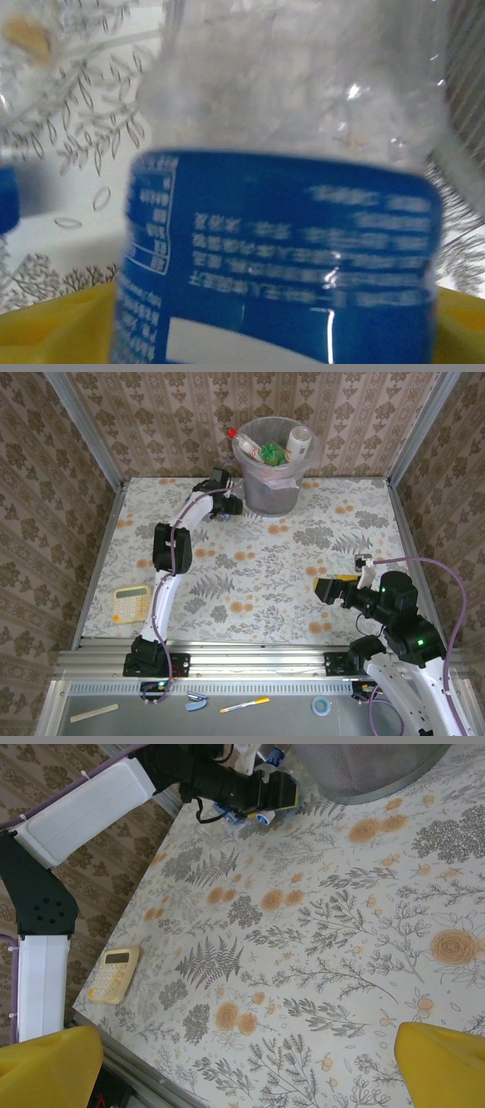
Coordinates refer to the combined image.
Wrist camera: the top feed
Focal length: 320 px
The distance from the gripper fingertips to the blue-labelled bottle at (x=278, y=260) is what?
approximately 1.8 in
